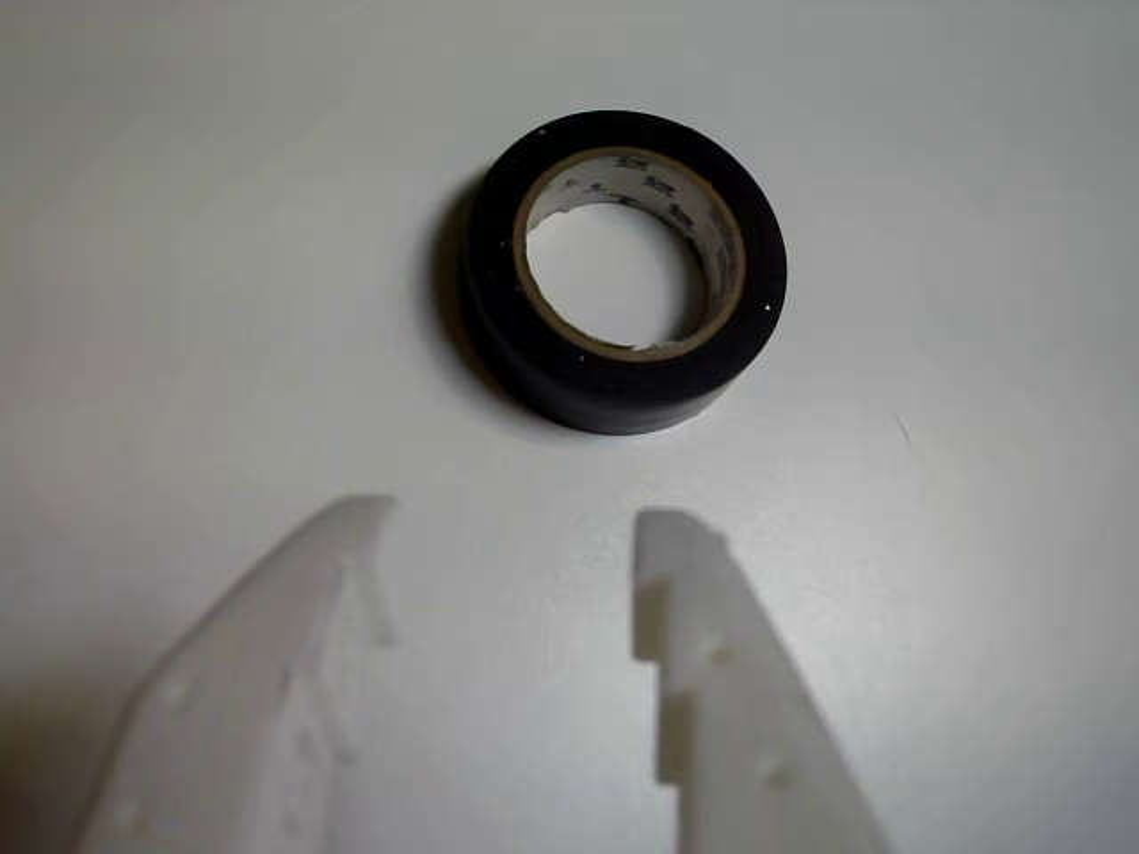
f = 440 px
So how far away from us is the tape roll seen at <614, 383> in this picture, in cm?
11.9 centimeters

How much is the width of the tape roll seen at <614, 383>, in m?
0.093 meters

